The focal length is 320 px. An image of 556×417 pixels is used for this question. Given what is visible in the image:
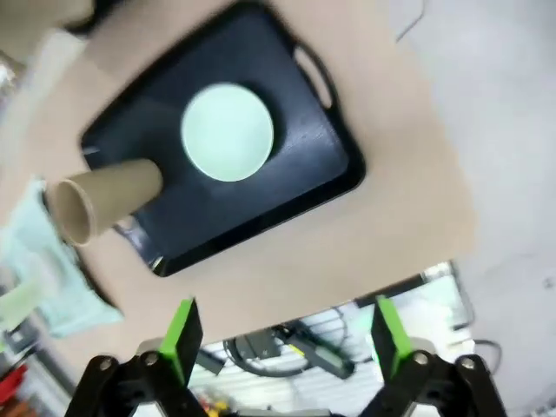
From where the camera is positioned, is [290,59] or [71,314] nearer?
[290,59]

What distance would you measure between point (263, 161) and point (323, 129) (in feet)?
0.294

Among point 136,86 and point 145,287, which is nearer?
point 136,86

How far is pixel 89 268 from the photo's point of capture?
586 mm

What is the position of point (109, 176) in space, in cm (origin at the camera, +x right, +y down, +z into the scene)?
(-21.6, -4.9, 35.2)

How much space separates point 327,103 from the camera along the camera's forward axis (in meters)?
0.369

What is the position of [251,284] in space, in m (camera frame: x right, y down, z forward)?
(-0.049, 0.109, 0.491)

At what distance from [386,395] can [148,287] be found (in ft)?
1.832

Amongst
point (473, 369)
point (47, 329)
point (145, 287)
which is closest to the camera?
point (473, 369)

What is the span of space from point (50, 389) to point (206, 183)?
4.324 m

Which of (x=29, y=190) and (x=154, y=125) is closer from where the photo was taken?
(x=154, y=125)

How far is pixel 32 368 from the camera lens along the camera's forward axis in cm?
266.8

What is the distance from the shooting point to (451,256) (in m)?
0.399

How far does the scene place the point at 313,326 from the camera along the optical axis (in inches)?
26.63

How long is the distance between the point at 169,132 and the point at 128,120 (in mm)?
84

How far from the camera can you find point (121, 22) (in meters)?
0.390

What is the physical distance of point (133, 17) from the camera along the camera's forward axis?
1.261 ft

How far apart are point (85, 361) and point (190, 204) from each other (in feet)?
2.373

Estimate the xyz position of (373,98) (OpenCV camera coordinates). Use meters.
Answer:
(0.111, -0.144, 0.358)

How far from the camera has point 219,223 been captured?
463 mm

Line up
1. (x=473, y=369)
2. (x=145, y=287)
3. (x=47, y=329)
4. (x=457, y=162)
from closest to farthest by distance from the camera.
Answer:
(x=473, y=369) → (x=457, y=162) → (x=145, y=287) → (x=47, y=329)

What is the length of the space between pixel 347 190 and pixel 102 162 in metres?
0.405

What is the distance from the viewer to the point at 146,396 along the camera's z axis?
0.086 m
